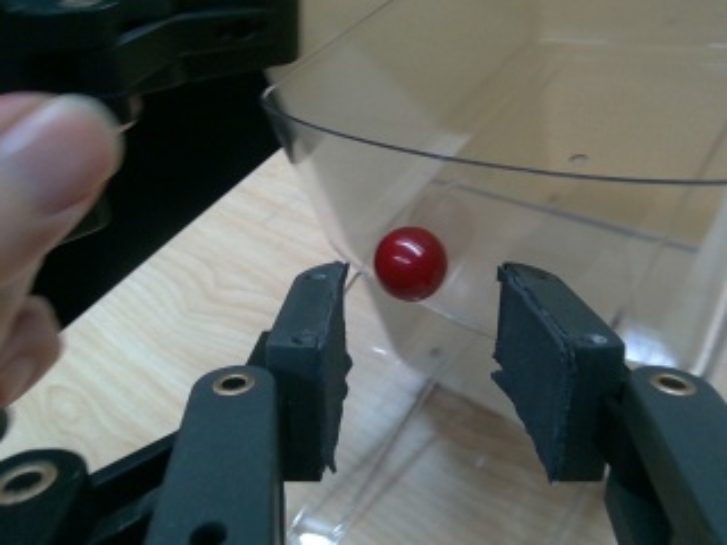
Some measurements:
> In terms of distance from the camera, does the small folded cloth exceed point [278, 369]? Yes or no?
I'd need a view that shows the small folded cloth, and this one doesn't.
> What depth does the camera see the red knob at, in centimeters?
roughly 12.5 centimetres
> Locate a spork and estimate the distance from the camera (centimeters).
I can't answer that: there isn't a spork in the photo.
